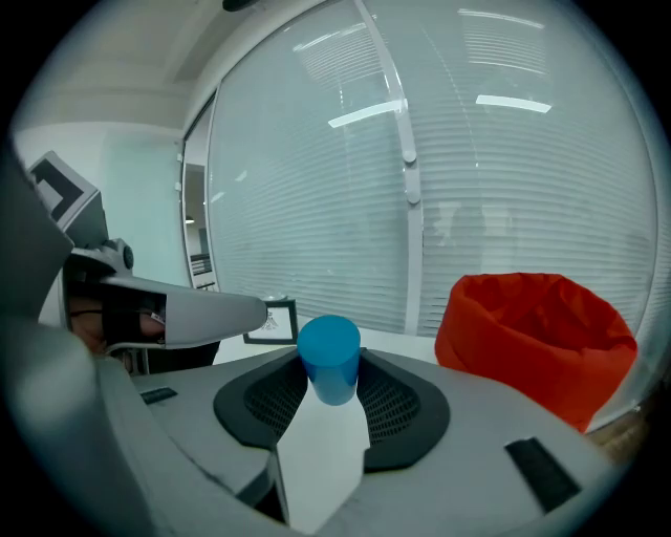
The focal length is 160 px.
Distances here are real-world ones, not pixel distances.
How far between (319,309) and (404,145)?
20.76 inches

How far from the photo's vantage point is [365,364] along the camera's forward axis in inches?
3.45

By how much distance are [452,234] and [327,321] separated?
35.8cm

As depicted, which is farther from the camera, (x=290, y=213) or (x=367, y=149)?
(x=290, y=213)

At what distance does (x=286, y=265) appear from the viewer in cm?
55.1

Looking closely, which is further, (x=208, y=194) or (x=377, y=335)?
(x=208, y=194)

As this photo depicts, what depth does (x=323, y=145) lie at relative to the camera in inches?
15.66

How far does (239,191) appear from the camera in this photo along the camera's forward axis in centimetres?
60.3

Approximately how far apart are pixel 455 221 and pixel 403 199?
0.130m

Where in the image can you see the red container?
(524, 325)

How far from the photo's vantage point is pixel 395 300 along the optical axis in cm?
40.2

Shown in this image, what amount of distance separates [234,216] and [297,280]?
0.461 meters

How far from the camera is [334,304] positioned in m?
0.490

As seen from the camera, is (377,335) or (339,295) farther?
(339,295)

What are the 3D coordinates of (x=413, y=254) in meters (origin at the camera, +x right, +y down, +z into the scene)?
(0.176, -0.030, 0.340)

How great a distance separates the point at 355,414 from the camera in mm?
178

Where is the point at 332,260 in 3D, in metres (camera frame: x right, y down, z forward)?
(-0.011, -0.020, 0.462)

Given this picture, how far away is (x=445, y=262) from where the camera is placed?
1.066ft
